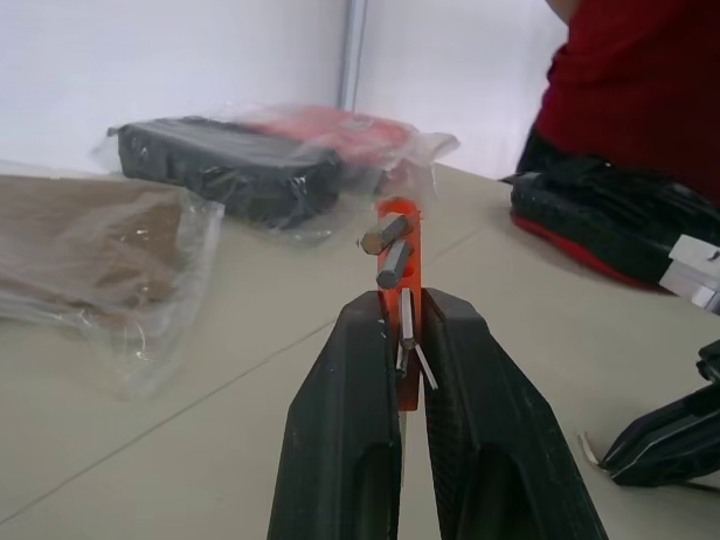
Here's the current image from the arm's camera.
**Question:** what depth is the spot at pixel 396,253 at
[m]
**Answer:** I'd estimate 0.087 m.

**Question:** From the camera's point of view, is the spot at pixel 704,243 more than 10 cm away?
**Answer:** Yes.

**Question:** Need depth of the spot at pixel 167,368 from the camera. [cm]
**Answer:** The camera is 26.9 cm from the spot at pixel 167,368.

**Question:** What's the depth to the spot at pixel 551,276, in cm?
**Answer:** 44.7 cm, roughly.

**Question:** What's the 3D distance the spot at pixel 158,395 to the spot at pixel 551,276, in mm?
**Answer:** Close to 361 mm.

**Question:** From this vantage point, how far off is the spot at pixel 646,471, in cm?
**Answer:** 22.3 cm from the camera.

